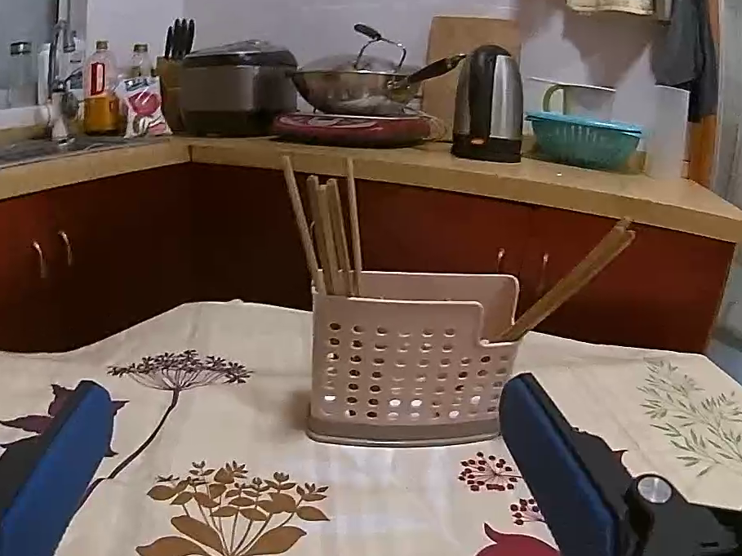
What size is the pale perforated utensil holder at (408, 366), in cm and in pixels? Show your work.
True size ≈ 15.8 cm
Edges: (411, 445), (415, 272)
Size in the image = √((415 − 411)² + (445 − 272)²) = 173 px
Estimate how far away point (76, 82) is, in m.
1.233
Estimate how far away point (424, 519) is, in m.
0.337
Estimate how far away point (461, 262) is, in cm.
83.0
